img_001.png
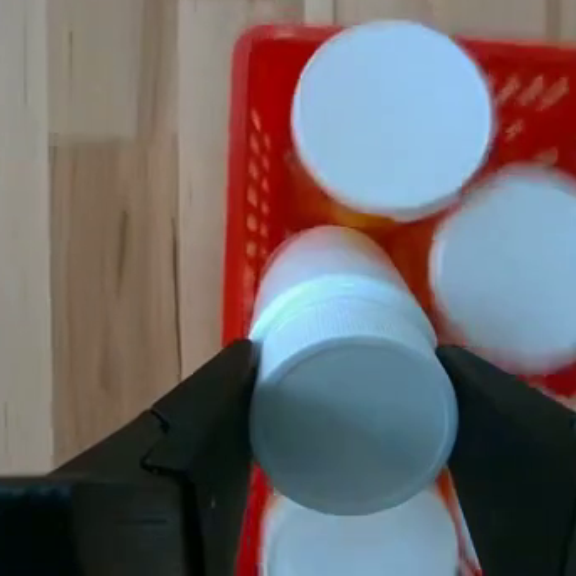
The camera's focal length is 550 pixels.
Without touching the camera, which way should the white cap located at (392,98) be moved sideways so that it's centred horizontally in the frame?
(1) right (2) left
2
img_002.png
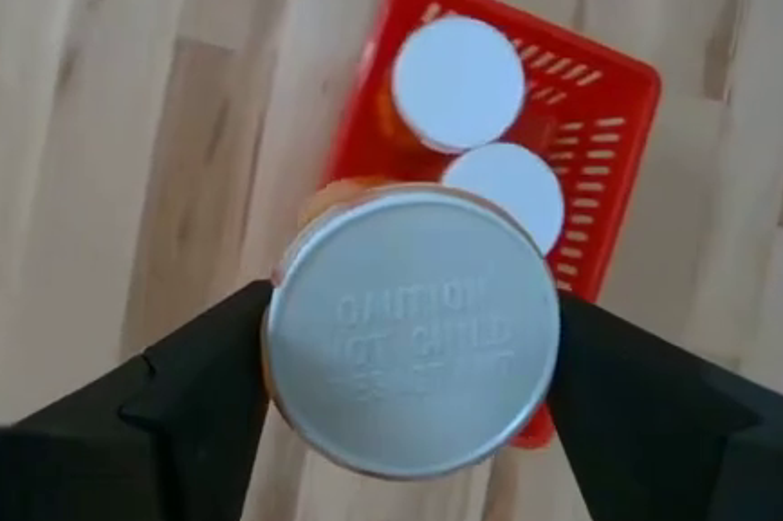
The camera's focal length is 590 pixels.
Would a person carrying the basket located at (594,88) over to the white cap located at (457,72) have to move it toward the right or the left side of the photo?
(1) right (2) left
2
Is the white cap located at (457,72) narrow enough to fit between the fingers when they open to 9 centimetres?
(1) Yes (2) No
1
